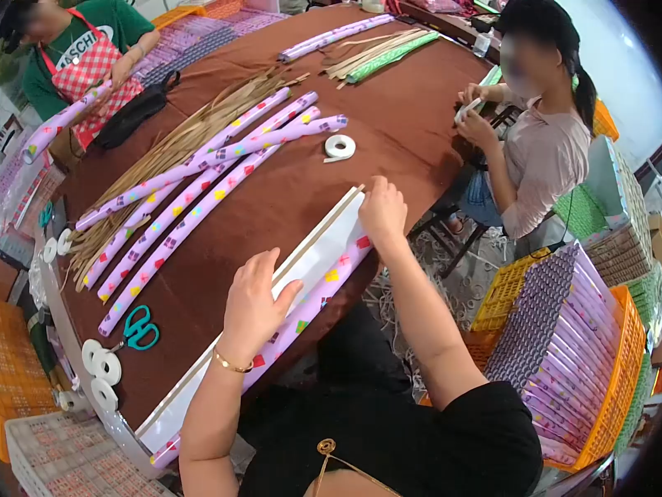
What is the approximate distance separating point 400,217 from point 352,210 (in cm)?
9.5

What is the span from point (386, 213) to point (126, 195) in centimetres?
52.5

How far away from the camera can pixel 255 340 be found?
0.271 meters

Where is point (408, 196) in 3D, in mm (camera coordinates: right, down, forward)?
(165, -109, 513)

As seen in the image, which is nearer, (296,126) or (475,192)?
(296,126)

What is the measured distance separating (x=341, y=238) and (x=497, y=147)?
1.466ft

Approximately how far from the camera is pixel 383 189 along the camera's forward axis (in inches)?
16.11

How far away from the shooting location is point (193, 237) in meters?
0.429

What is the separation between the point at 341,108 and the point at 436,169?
27.6 centimetres

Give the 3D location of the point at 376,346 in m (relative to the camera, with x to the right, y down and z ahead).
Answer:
(0.103, 0.216, 0.528)

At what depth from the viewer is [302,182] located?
1.616 feet

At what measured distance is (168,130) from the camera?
0.532 metres

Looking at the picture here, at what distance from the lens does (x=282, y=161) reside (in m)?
0.512

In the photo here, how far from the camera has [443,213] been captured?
1.133 m

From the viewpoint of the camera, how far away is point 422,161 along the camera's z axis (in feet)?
1.704

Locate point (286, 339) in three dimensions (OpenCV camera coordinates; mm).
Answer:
(-66, 139, 366)

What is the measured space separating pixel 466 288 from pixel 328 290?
44.52 inches

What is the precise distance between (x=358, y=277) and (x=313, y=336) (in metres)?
0.125

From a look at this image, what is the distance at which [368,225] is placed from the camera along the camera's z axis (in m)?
0.410
